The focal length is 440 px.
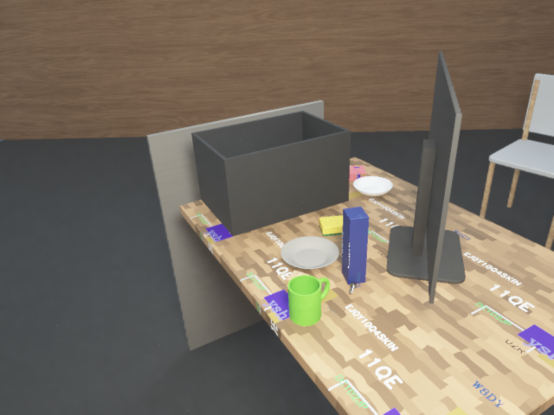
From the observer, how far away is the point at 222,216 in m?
1.214

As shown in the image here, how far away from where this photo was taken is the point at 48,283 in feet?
7.857

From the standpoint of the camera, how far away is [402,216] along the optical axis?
122.7 centimetres

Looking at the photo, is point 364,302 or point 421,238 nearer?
point 364,302

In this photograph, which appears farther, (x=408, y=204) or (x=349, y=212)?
(x=408, y=204)

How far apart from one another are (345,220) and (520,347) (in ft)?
1.293

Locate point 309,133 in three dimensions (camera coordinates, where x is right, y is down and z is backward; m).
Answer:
(0.105, -0.239, -1.412)

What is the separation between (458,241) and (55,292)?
206.7 cm

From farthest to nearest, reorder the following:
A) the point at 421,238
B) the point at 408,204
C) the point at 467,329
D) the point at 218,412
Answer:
the point at 218,412 → the point at 408,204 → the point at 421,238 → the point at 467,329

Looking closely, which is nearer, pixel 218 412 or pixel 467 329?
pixel 467 329

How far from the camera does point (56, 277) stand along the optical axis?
96.11 inches

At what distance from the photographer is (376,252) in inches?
42.49

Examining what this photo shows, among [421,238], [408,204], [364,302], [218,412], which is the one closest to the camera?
[364,302]

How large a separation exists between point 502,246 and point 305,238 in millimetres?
480

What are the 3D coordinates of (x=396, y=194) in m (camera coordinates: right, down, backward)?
(0.365, -0.039, -1.345)

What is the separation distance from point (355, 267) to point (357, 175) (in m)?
0.551

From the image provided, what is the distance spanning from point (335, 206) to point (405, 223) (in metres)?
0.212

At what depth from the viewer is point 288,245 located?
3.588 ft

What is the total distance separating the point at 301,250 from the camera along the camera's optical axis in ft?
3.594

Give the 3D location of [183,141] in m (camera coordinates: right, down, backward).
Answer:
(-0.325, -0.229, -1.516)

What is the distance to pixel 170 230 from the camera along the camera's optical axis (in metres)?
1.627

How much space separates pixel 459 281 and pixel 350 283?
0.234m

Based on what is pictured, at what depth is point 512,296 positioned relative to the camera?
91.2 centimetres
